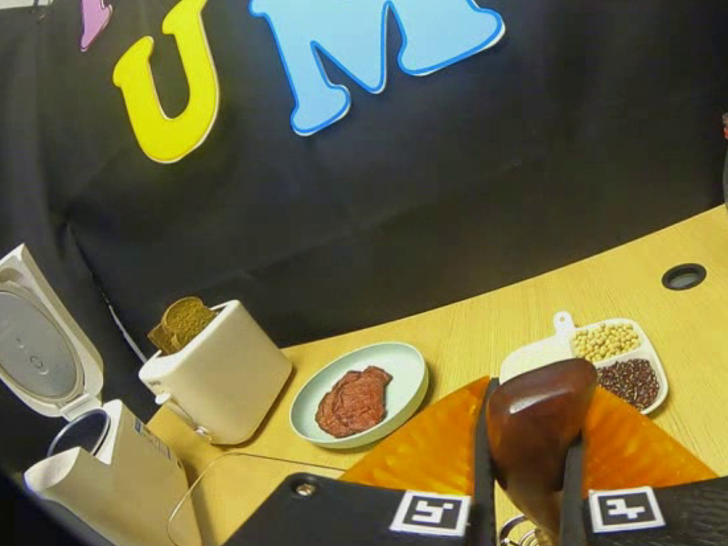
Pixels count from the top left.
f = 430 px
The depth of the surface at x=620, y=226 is 47.6 cm.
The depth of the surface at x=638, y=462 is 8.2 cm.
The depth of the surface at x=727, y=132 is 19.4 cm.
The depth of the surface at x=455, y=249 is 58.3 cm.
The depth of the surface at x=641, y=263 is 43.8 cm.
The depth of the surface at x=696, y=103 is 35.0 cm.
